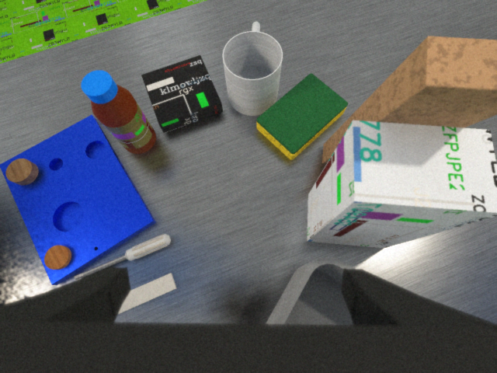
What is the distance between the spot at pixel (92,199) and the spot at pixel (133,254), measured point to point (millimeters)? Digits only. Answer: 90
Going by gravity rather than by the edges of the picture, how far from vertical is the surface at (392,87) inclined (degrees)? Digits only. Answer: 0
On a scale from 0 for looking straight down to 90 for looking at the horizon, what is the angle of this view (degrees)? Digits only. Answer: 18
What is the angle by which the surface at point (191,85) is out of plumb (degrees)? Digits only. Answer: 90
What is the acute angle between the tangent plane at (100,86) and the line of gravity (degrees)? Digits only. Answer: 90
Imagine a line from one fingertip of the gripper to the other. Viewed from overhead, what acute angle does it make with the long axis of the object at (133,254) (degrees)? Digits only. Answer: 24
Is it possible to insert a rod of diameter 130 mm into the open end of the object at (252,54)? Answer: No.
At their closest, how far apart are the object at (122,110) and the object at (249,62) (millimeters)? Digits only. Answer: 109
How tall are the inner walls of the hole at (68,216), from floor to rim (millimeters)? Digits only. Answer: 8
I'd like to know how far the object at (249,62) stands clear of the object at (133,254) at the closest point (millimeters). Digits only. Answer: 188
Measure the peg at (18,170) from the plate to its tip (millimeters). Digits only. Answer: 12
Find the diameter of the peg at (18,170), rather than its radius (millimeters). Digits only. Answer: 31
